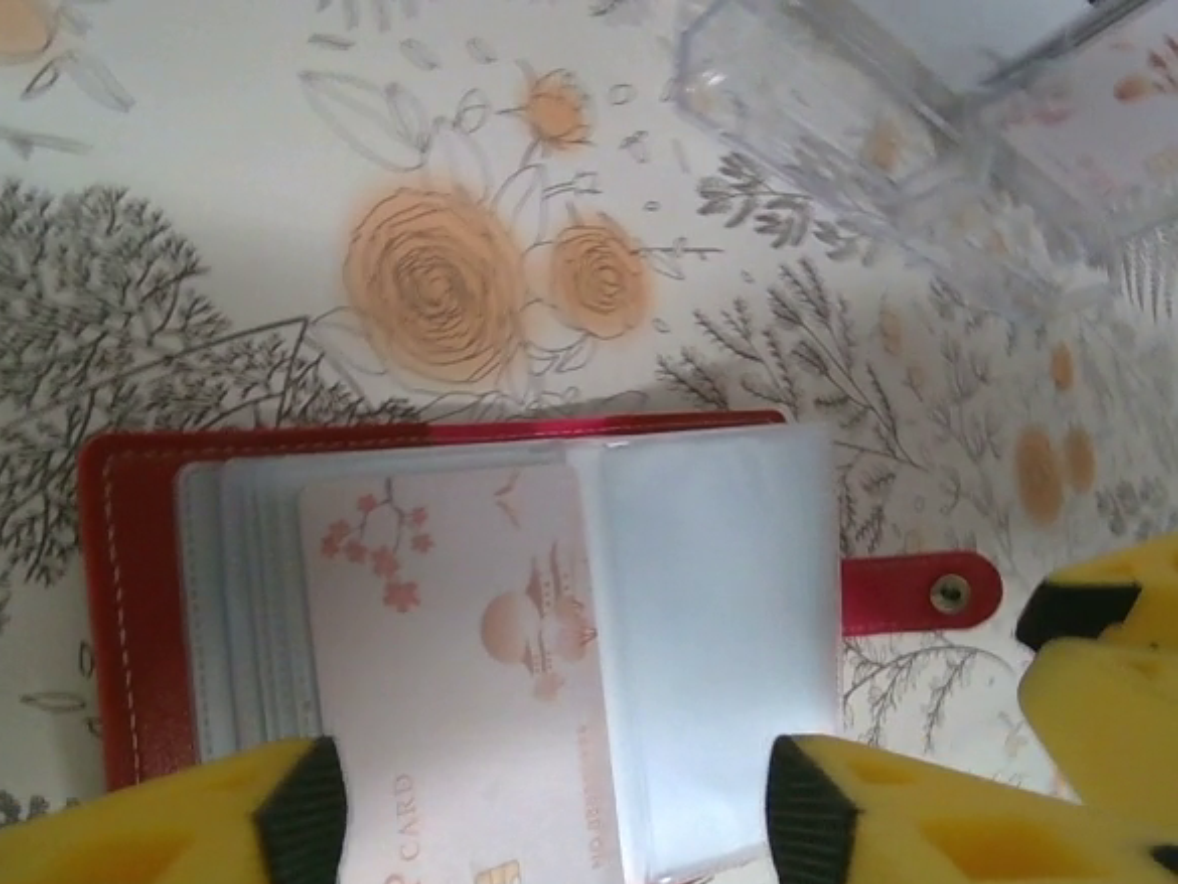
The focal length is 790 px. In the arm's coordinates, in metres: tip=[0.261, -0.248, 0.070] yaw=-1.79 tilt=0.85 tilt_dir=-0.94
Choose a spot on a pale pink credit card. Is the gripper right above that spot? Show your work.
Pale pink credit card: pixel (464, 645)
Going straight down, the gripper lands at: (390, 726)
Gap right in the picture ~ 0.013 m
Gap up in the picture ~ 0.013 m
Picture right, in the arm's axes = (cos(yaw), sin(yaw)) = (cos(-1.79), sin(-1.79)) = (-0.217, -0.976)
Picture up, in the arm's axes = (-sin(yaw), cos(yaw)) = (0.976, -0.217)
Move = gap right * picture right + gap up * picture up = 0.013 * (-0.217, -0.976) + 0.013 * (0.976, -0.217) = (0.010, -0.016) m
Goal = tip + move = (0.261, -0.248) + (0.010, -0.016) = (0.271, -0.264) m
Length of the move = sqrt(0.010**2 + (-0.016)**2) = 0.019 m
Lined up (within 0.02 m)? 0.019 < 0.02, so yes
